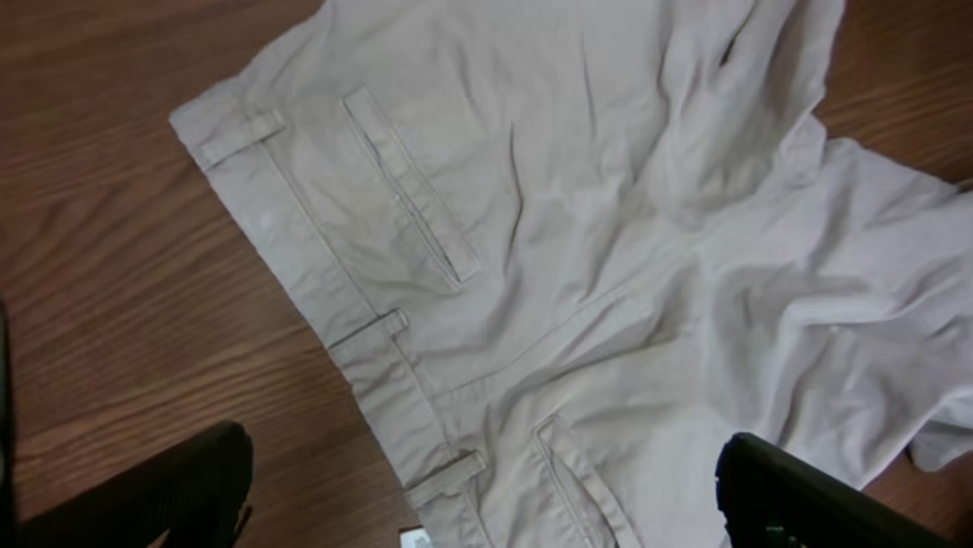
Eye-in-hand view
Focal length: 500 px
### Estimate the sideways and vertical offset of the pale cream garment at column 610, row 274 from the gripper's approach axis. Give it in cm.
The sideways and vertical offset from the gripper's axis to the pale cream garment at column 610, row 274 is 8.7cm to the right and 8.3cm down.

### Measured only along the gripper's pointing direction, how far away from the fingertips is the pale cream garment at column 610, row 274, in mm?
Close to 246mm.

